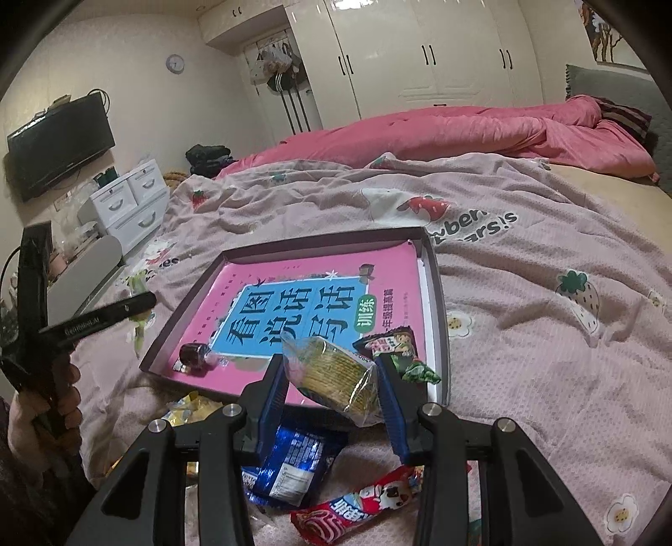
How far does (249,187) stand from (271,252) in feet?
1.14

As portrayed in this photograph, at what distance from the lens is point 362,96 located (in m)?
1.92

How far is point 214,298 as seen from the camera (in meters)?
0.33

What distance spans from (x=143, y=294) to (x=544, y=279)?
1.319 ft

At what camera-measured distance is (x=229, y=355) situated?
9.78 inches

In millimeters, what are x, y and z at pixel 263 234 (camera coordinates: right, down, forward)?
(-123, -105, 437)

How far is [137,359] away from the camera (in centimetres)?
26.2

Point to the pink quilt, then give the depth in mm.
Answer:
(441, 130), 563 mm

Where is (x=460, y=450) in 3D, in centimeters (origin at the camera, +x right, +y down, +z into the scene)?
(3.6, 4.4, 5.6)

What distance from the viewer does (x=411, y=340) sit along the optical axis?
0.19 meters

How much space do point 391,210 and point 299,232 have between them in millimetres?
151

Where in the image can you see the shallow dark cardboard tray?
(435,294)

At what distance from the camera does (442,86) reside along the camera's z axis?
5.430 feet

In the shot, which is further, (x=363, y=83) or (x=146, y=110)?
(x=363, y=83)

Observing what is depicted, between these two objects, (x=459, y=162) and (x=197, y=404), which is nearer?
(x=197, y=404)

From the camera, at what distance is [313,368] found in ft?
0.34

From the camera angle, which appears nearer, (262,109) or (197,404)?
(197,404)

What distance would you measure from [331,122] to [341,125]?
0.347 feet

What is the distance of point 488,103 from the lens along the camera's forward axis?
1.62 metres
